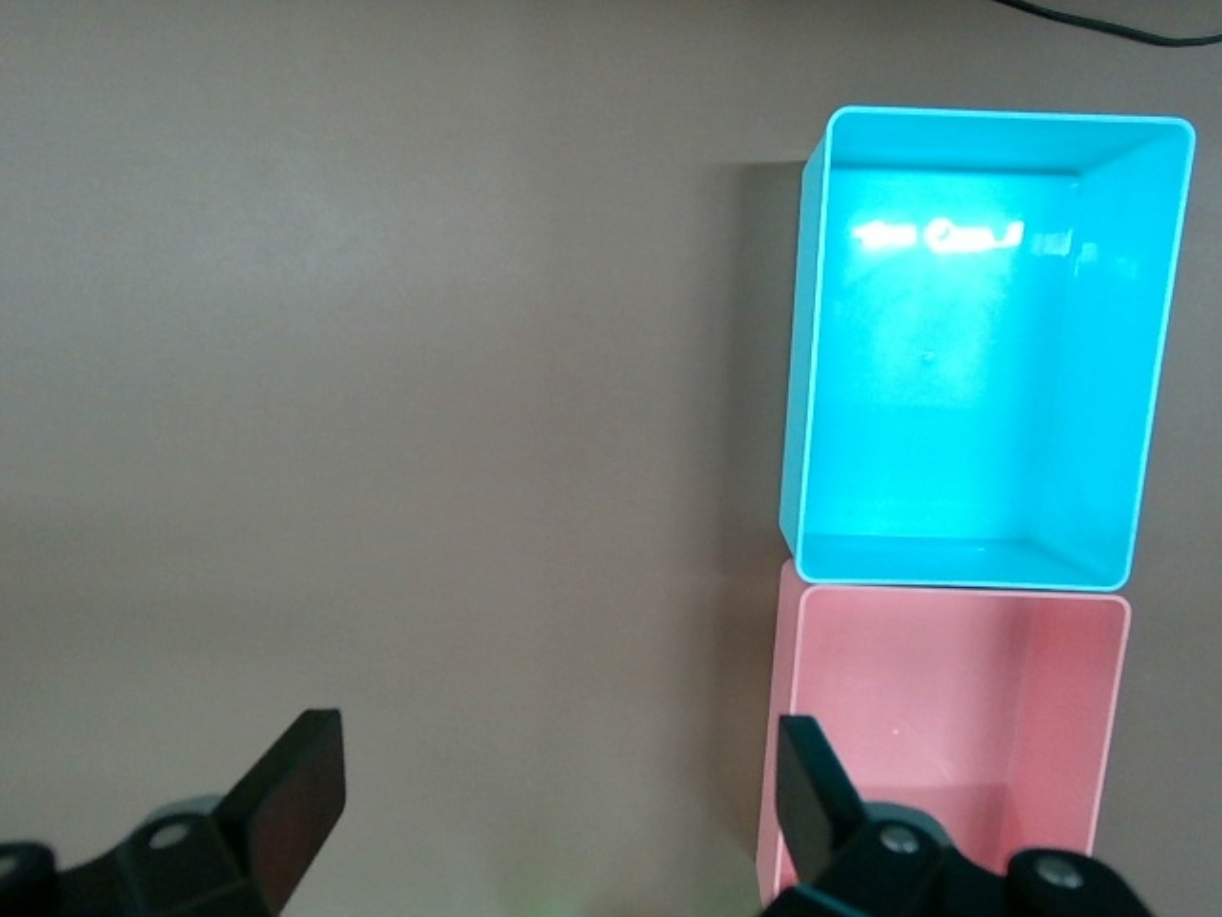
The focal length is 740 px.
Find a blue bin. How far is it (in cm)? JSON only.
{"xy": [982, 297], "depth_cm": 59.3}
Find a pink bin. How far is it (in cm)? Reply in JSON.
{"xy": [961, 702], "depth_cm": 64.1}
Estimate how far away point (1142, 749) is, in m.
0.65
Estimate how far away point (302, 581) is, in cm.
62.7
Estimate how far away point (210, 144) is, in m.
0.57
